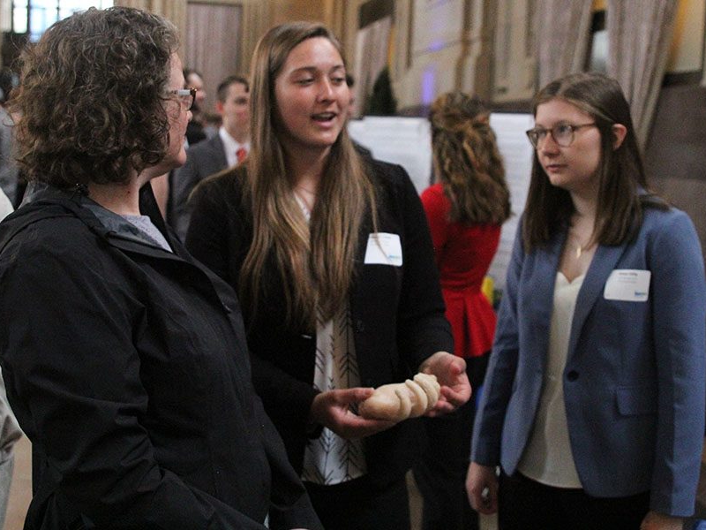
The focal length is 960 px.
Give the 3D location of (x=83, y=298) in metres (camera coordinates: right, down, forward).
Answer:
(-0.37, 0.05, 1.31)

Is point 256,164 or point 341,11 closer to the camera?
point 256,164

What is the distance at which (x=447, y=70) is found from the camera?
10.7m

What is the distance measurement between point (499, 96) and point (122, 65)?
8378mm

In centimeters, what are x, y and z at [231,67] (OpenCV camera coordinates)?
(-97, -158, 771)

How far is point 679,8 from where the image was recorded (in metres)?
6.34

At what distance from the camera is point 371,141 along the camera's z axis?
6711 millimetres

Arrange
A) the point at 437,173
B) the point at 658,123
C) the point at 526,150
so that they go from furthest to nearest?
1. the point at 658,123
2. the point at 526,150
3. the point at 437,173

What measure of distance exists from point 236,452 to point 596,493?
3.64 ft

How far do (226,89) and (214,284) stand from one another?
14.8ft

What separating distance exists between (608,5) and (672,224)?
5042mm

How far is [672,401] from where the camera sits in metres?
2.22

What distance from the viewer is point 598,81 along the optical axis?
244cm

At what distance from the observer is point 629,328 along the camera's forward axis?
227 centimetres

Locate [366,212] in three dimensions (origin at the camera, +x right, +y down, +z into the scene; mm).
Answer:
(33, -125, 2295)

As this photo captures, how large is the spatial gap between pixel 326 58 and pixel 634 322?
954 mm

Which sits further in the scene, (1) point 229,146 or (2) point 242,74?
(2) point 242,74

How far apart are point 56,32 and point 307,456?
3.82 feet

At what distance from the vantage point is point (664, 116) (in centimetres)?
641

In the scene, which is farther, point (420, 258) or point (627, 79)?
point (627, 79)

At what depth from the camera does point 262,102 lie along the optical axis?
7.55ft

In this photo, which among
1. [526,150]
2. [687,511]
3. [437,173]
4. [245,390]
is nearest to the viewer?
[245,390]

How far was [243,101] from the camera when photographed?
5.68m
